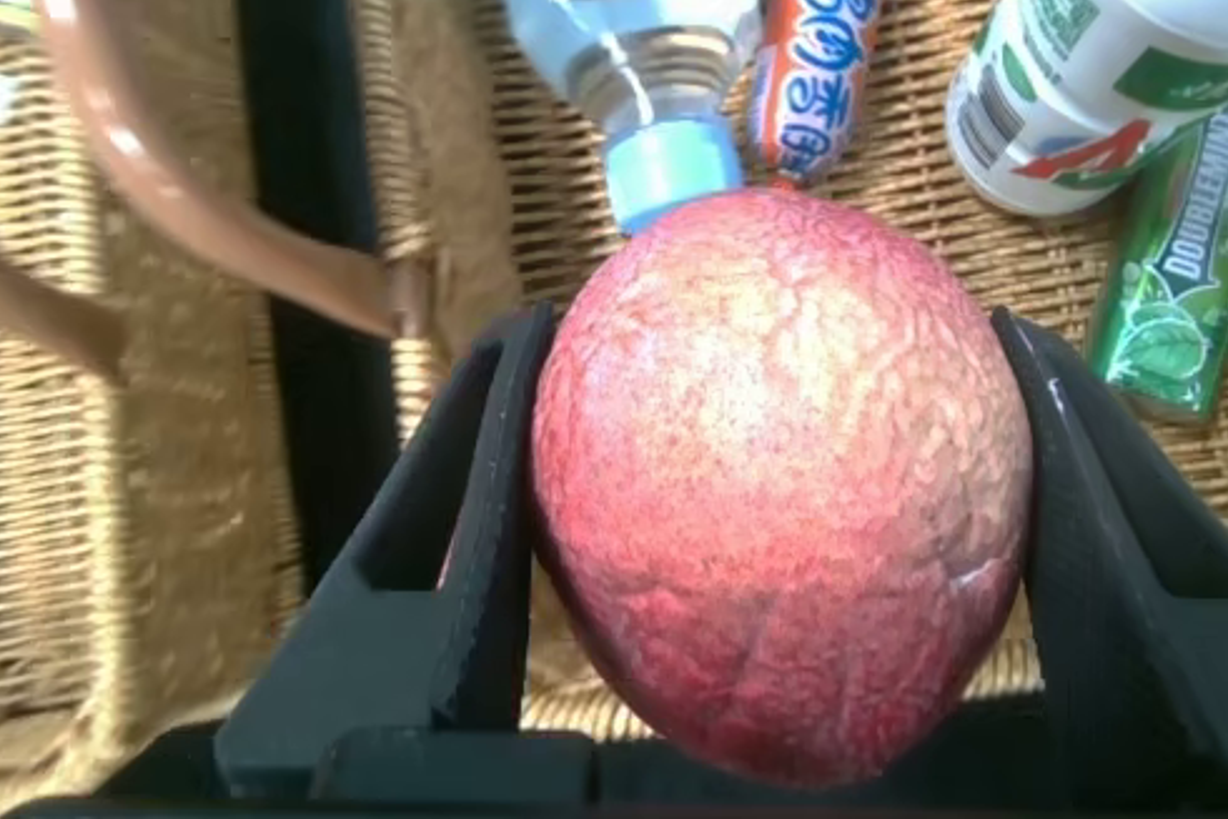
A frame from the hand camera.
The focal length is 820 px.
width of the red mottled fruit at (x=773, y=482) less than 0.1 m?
Yes
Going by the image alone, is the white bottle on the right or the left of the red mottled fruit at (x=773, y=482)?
right
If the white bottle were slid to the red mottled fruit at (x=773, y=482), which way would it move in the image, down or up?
down
